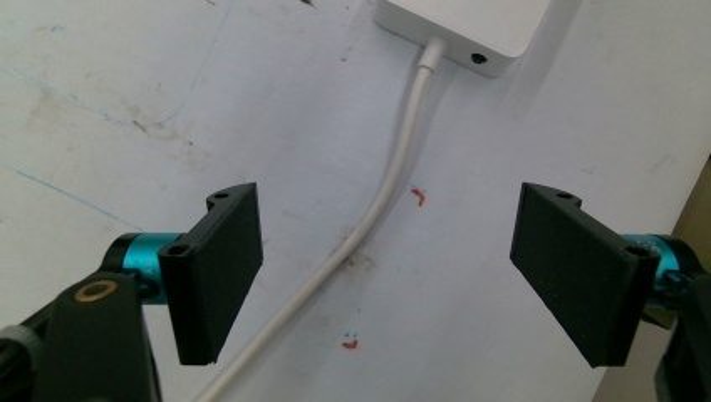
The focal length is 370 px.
Please tell me the depth of the surface at (359, 245) as seen from the camera. Give it in centimetres.
It's 21.6 centimeters away.
The surface at (277, 240) and the surface at (591, 79): distance (centimetres)?
It comes to 21.1 centimeters.
The surface at (277, 240) — depth (centimetres)?
I'd estimate 21.6 centimeters.
Camera-to-surface at (480, 175) range (centimetres)?
21.6 centimeters, roughly.
I'd like the distance from the camera to the surface at (210, 101). Give it in centimetres.
It's about 21.8 centimeters away.
In the actual world, the surface at (321, 86) is how far from the surface at (210, 101) (centimetres)?
About 6.7 centimeters apart.
